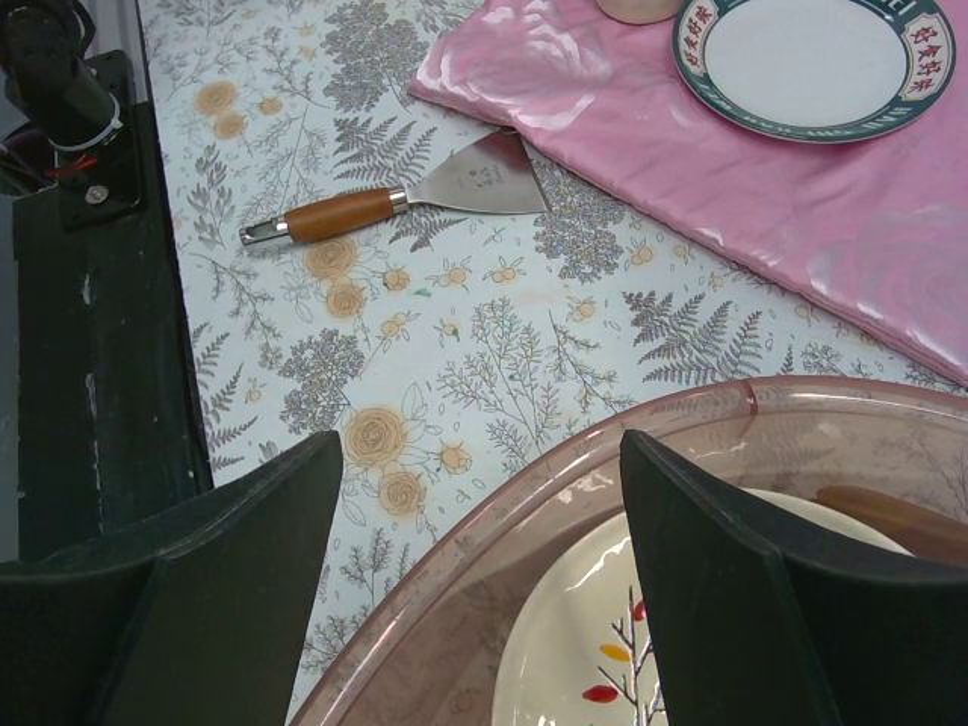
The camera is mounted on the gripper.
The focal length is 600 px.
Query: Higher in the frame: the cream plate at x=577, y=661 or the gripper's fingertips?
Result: the gripper's fingertips
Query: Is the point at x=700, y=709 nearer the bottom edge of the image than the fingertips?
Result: yes
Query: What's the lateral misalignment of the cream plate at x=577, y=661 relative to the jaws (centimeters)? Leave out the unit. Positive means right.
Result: 4.1
